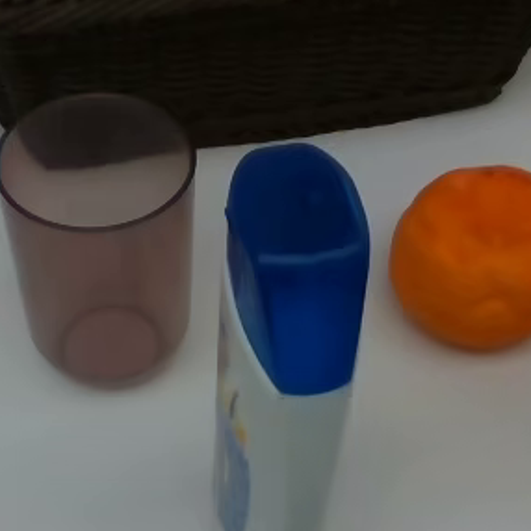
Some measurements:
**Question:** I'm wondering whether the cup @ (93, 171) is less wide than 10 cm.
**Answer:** yes

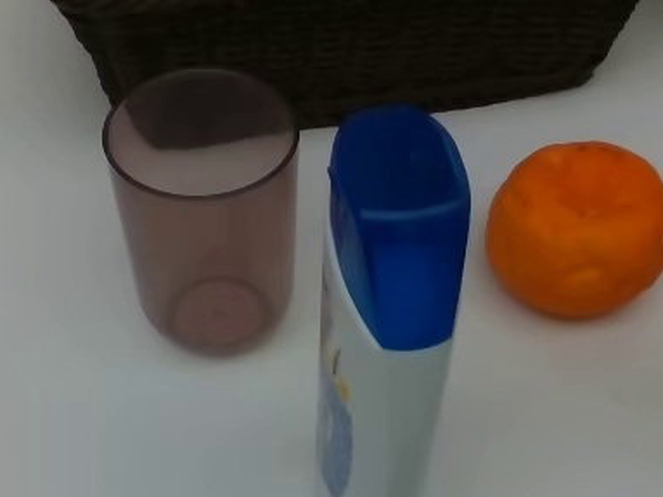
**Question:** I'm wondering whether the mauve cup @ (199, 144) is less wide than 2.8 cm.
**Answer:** no

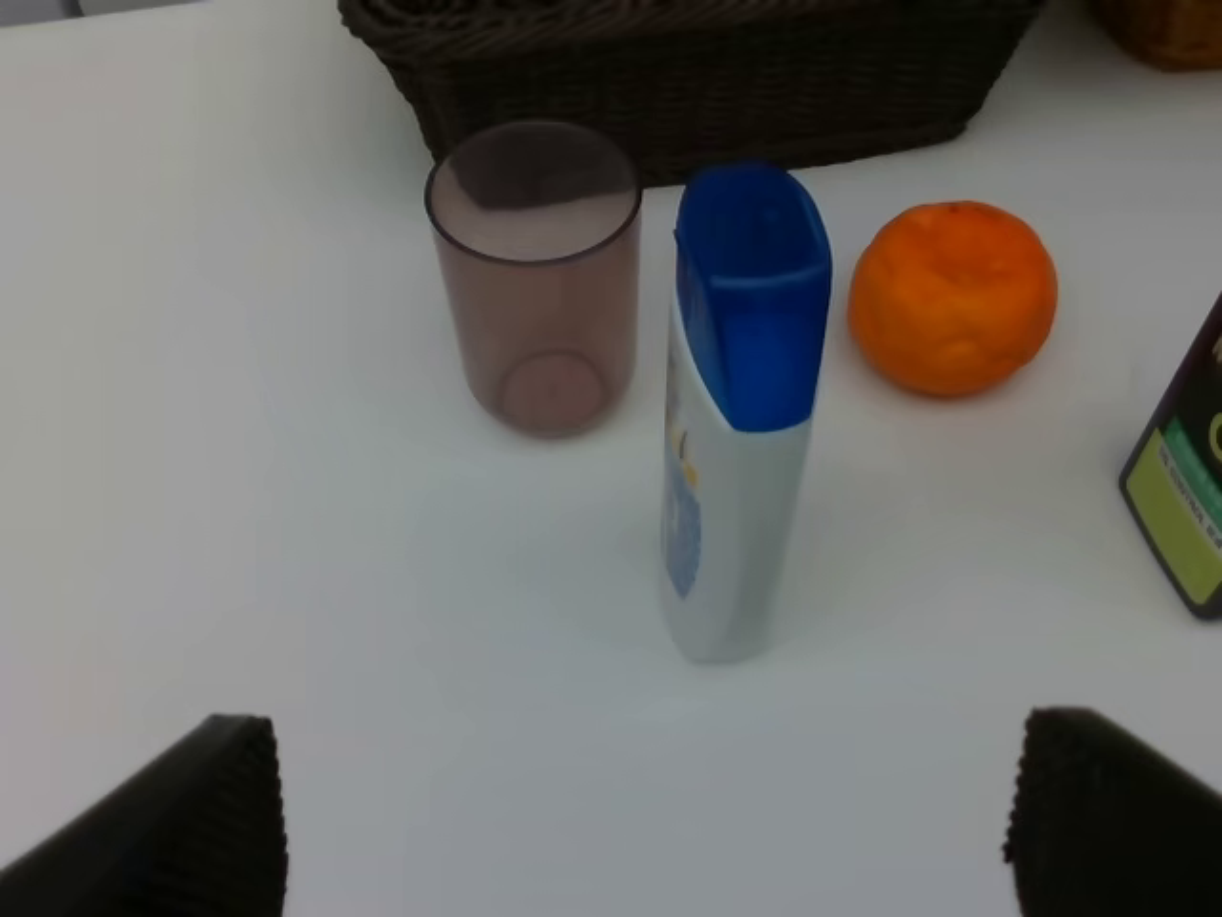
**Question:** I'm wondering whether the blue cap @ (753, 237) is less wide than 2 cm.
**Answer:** no

